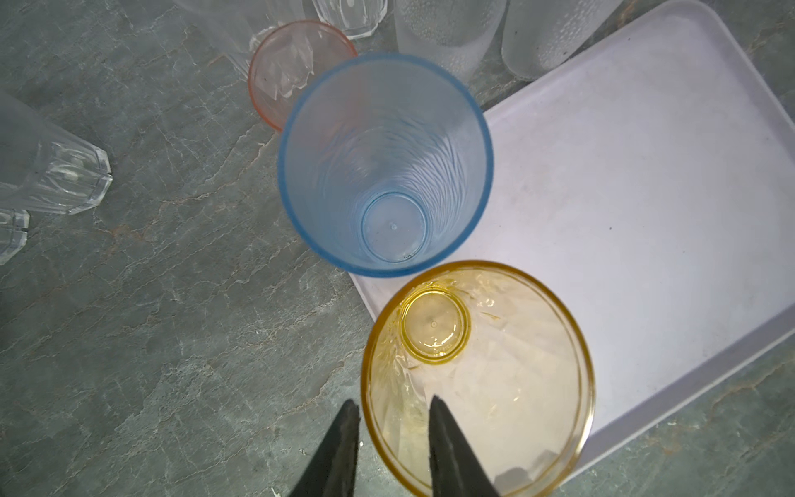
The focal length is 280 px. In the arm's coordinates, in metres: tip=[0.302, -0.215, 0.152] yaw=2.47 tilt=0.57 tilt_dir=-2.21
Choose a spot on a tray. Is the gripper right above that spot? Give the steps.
Tray: pixel (642, 208)
Where the gripper would land: (395, 335)
Offset right in the image ≈ 0.215 m
Offset up in the image ≈ 0.101 m
Image right, in the arm's axes = (cos(yaw), sin(yaw)) = (cos(2.47), sin(2.47)) = (-0.783, 0.622)
Image up, in the arm's axes = (-sin(yaw), cos(yaw)) = (-0.622, -0.783)
Move = offset right × image right + offset up × image up = 0.215 × (-0.783, 0.622) + 0.101 × (-0.622, -0.783) = (-0.231, 0.055) m
New position = tip + move = (0.302, -0.215) + (-0.231, 0.055) = (0.071, -0.160) m
Length of the move = √((-0.231)² + 0.055²) = 0.237 m
Lined up (within 0.02 m)? 0.237 ≥ 0.02, so no
